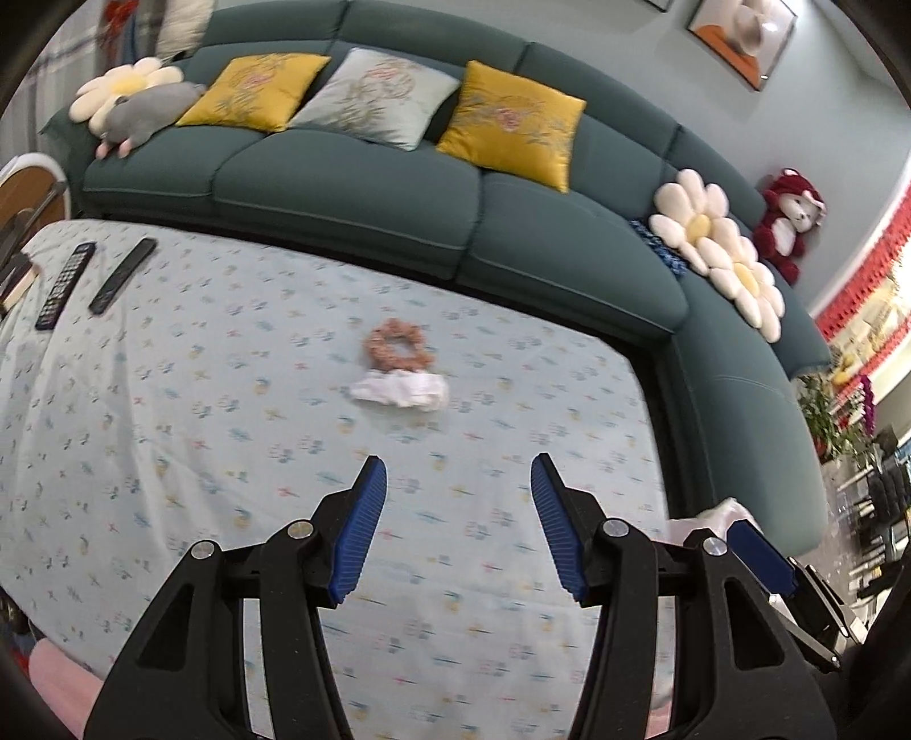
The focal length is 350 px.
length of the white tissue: 9 cm
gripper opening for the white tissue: 3 cm
